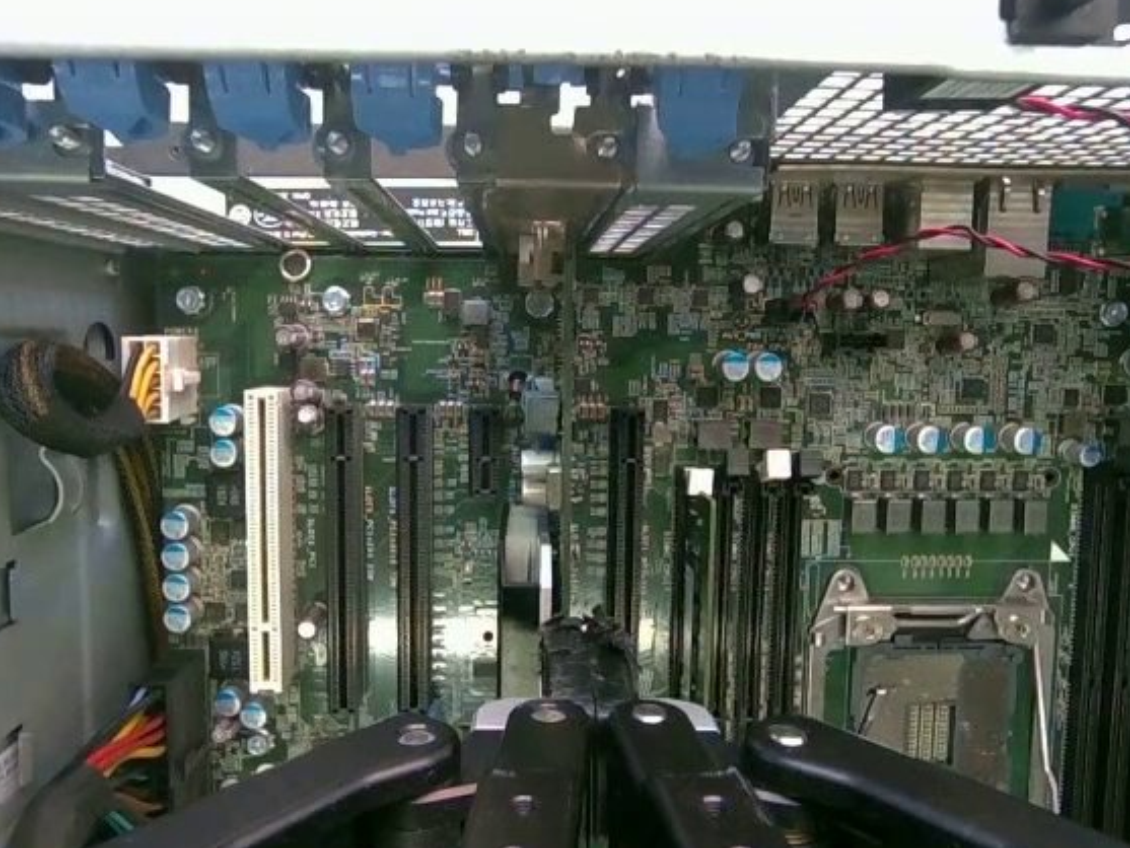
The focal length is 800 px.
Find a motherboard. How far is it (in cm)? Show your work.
Position in the image: (814, 496)
Edge pixels: (163, 487), (1082, 511)
Span in the image = √((1082 − 163)² + (511 − 487)²) = 919 px
Physical span ≈ 27.4 cm
Distance = focal length × physical span / span in the image = 800 × 27.4 / 919 = 23.9 cm
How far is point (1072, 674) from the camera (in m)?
0.243
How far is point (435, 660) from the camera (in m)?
0.238
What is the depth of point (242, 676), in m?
0.235
